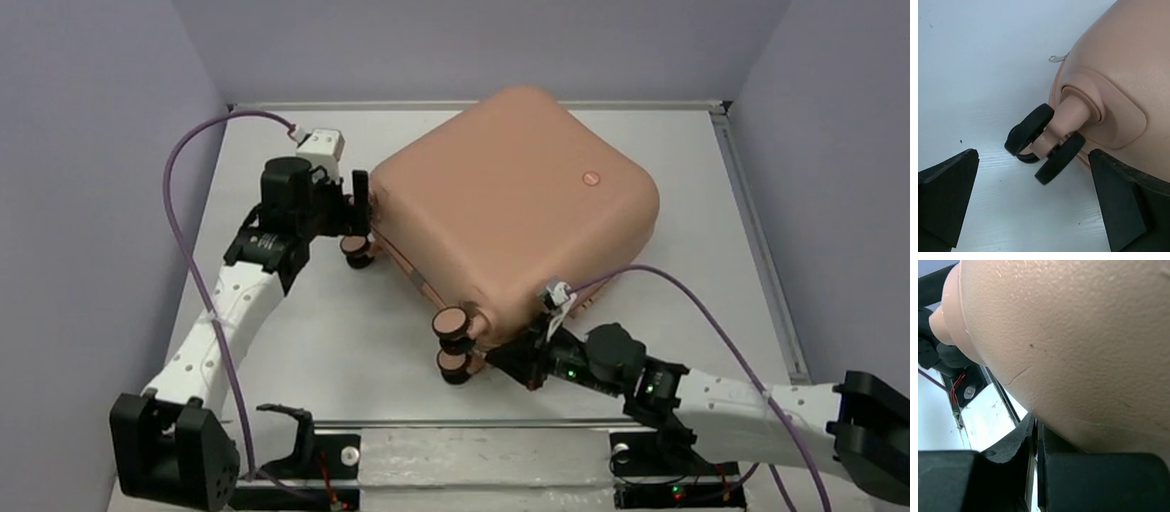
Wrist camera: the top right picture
Operator question: is the shell at pixel (1145,68) on the right of the gripper? Return a boolean. true
Estimate how far from the lens the black-and-pink caster wheel at pixel (1043,144) is. approx. 147mm
would 20mm of forward travel leave the gripper short of the shell at pixel (1145,68)
Return a boolean. true
